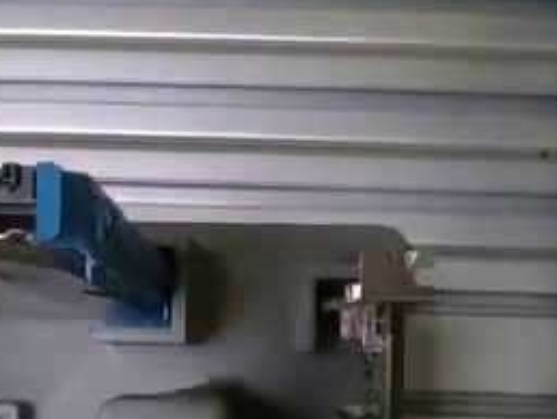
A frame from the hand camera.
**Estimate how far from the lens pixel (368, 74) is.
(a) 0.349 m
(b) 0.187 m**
(a) 0.349 m

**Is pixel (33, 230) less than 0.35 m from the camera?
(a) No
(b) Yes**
(b) Yes

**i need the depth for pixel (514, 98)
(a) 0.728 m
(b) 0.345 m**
(b) 0.345 m

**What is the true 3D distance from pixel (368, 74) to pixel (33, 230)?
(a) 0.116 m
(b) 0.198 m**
(b) 0.198 m

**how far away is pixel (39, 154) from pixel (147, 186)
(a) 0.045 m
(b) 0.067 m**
(a) 0.045 m

